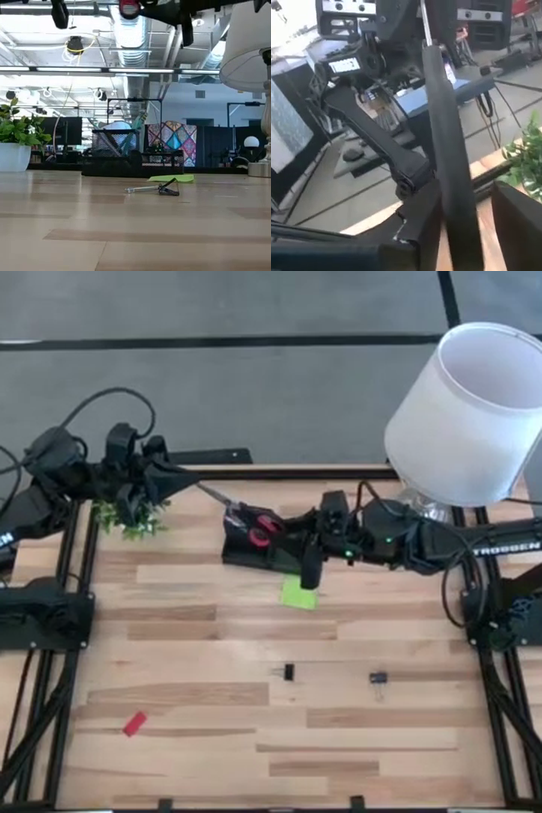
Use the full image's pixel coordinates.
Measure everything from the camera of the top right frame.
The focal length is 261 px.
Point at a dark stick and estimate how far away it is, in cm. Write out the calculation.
Position in the image: (451, 160)
Opposite edges: (437, 166), (468, 160)
Size in pixels = √((468 - 437)² + (166 - 160)²) = 32 px
Actual size ≈ 1.1 cm
Depth = focal length · actual size / size in pixels = 261 · 1.1 / 32 = 9.0 cm
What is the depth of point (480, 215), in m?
0.567
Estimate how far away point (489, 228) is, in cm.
52.5
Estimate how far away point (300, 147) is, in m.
4.236
